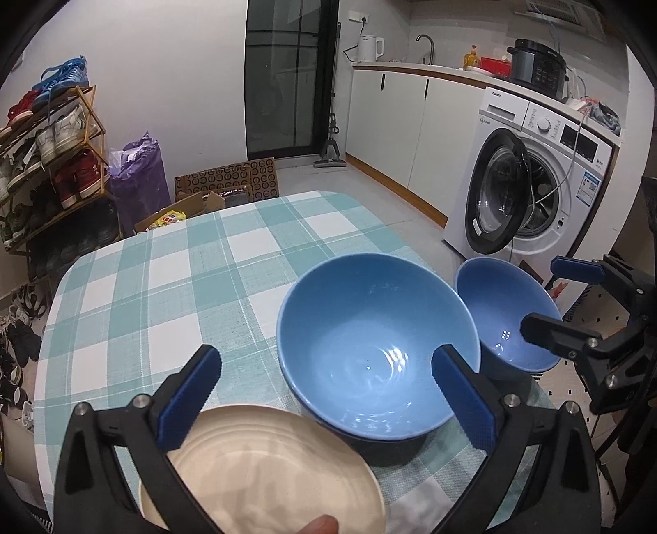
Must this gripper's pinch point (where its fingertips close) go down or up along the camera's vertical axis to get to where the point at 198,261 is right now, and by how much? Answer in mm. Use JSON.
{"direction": "up", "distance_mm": 53}

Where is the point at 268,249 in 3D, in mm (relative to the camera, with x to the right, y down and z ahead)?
(-95, -39, 403)

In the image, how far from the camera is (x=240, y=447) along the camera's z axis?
175mm

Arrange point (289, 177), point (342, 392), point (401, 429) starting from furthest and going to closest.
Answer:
point (289, 177) → point (342, 392) → point (401, 429)

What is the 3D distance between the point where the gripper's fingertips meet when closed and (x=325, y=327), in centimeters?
11.7

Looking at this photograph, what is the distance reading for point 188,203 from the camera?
83.3 cm

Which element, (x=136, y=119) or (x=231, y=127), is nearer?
(x=136, y=119)

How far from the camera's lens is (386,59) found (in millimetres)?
1369

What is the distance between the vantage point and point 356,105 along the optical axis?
5.316 feet

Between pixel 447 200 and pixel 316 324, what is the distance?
1.28 meters

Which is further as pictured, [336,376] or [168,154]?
[168,154]

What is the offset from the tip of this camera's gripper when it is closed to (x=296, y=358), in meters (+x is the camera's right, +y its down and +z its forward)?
(-0.025, 0.035, 0.067)

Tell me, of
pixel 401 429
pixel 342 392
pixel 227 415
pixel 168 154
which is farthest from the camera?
pixel 168 154

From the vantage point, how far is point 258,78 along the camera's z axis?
1.30 m

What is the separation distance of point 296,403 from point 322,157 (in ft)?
6.45

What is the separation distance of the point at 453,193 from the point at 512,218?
66.9cm

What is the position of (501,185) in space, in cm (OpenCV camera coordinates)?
(72.5, -36.3, 82.0)

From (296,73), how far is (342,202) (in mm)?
1562

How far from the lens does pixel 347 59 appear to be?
4.590 ft

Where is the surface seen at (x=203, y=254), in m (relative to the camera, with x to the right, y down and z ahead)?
(-0.206, -0.032, 0.385)

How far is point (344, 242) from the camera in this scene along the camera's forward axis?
0.43 meters

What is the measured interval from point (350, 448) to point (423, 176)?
1483mm

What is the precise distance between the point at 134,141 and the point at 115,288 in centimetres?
87.0

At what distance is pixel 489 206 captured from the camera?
88.3 cm

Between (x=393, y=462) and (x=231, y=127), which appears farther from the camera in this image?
(x=231, y=127)

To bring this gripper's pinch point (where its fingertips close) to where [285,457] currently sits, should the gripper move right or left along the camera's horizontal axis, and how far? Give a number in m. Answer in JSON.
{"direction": "left", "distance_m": 0.036}

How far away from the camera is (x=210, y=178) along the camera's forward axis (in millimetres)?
997
